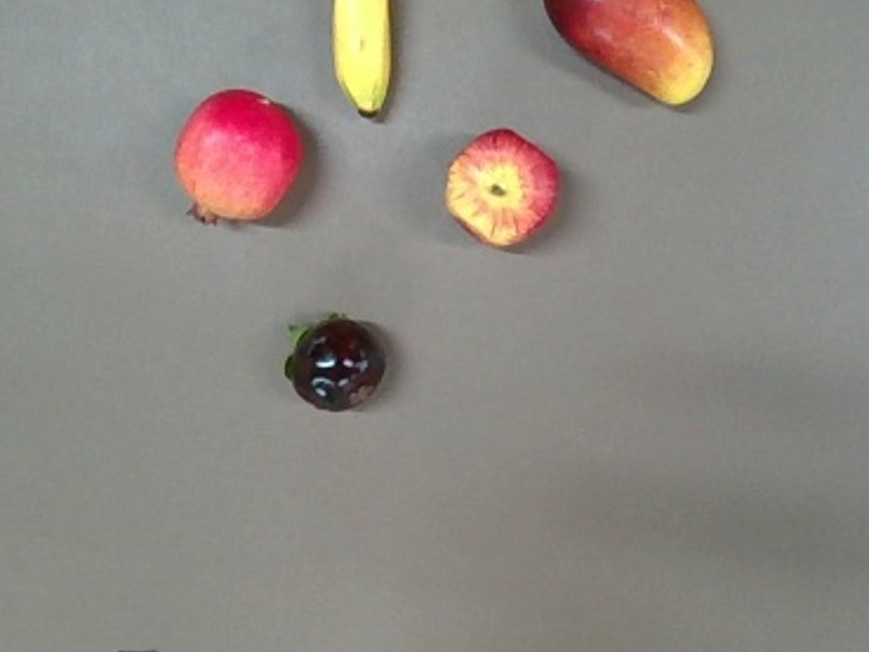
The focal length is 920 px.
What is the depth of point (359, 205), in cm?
60.8
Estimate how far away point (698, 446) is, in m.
0.62
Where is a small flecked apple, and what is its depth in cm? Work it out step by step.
Location: (502, 184)
Edge pixels: (458, 156), (547, 222)
Size in the image = √((547 − 458)² + (222 − 156)²) = 111 px
Real size ≈ 6.5 cm
Distance = focal length × real size / size in the image = 920 × 6.5 / 111 = 53.9 cm
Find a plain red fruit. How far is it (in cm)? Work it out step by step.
Location: (241, 156)
Edge pixels: (240, 90), (240, 222)
Size in the image = 222 − 90 = 132 px
Real size ≈ 7.9 cm
Distance = focal length × real size / size in the image = 920 × 7.9 / 132 = 55.1 cm
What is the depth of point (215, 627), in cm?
66.6
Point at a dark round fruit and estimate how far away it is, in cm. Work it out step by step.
Location: (337, 358)
Edge pixels: (295, 344), (380, 386)
Size in the image = √((380 − 295)² + (386 − 344)²) = 95 px
Real size ≈ 6.0 cm
Distance = focal length × real size / size in the image = 920 × 6.0 / 95 = 58.1 cm
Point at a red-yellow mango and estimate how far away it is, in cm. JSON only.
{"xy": [627, 17], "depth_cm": 52.6}
